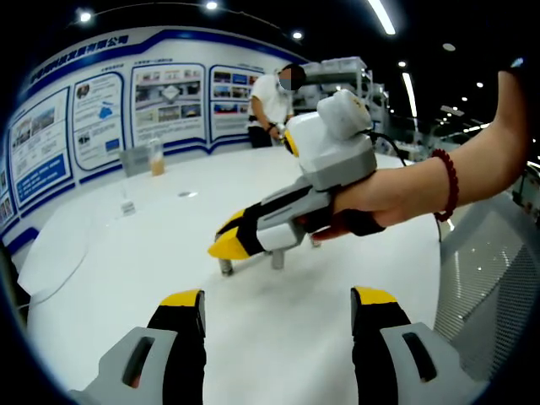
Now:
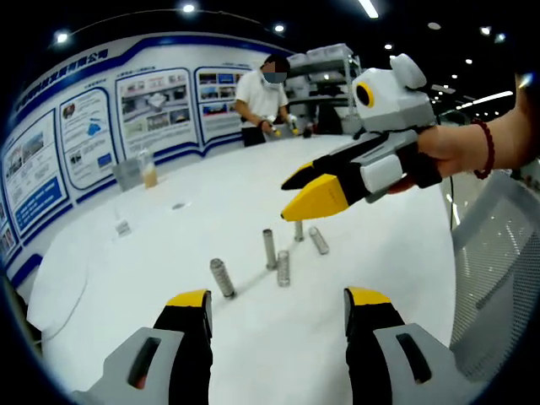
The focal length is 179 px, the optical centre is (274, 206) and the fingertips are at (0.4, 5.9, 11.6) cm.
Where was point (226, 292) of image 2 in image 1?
[224, 268]
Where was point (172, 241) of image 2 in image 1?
[175, 225]
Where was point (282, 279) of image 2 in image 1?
[277, 264]
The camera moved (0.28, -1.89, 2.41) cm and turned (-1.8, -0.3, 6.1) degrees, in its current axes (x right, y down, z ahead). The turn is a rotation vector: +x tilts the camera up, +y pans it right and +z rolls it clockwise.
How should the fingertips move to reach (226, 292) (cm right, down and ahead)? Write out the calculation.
Match in image 1: (224, 268)
Lens distortion: too large to triangulate
Estimated depth ≈ 18.2 cm
Right of the camera ≈ -5.4 cm
Down from the camera ≈ 9.7 cm
From the fingertips = (right, down, depth) − fingertips = (-5.4, 9.7, 18.2) − (0.4, 5.9, 11.6) = (-5.8, 3.8, 6.6) cm
Would the fingertips close on that exact spot? no
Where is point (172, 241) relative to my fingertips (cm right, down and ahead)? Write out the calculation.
Match in image 1: (175, 225)
Lens distortion: too large to triangulate
Estimated depth ≈ 29.8 cm
Right of the camera ≈ -19.4 cm
Down from the camera ≈ 6.6 cm
From the fingertips = (right, down, depth) − fingertips = (-19.4, 6.6, 29.8) − (0.4, 5.9, 11.6) = (-19.8, 0.7, 18.2) cm
Would the fingertips close on that exact spot? no
